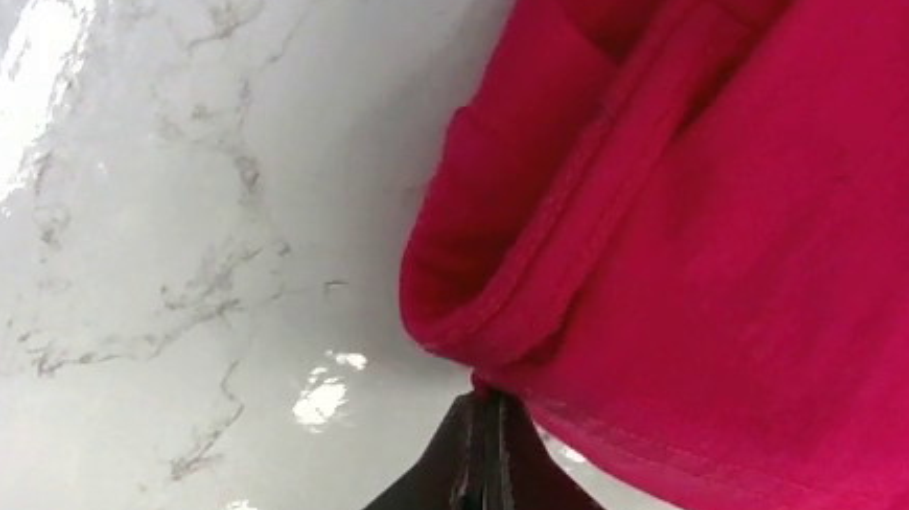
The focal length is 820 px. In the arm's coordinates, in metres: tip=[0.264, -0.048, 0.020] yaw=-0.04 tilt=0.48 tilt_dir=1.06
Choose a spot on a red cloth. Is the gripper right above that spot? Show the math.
Red cloth: at (786, 212)
Going straight down, the gripper lands at: (472, 381)
Error right in the image ≈ 0.054 m
Error up in the image ≈ 0.034 m
Image right, in the arm's axes = (cos(yaw), sin(yaw)) = (cos(-0.04), sin(-0.04)) = (0.999, -0.040)
Image up, in the arm's axes = (-sin(yaw), cos(yaw)) = (0.040, 0.999)
Move = error right · image right + error up · image up = 0.054 · (0.999, -0.040) + 0.034 · (0.040, 0.999) = (0.055, 0.032) m
Goal = tip + move = (0.264, -0.048) + (0.055, 0.032) = (0.319, -0.016) m
Length of the move = √(0.055² + 0.032²) = 0.064 m
Lined up (within 0.02 m)? 0.064 ≥ 0.02, so no
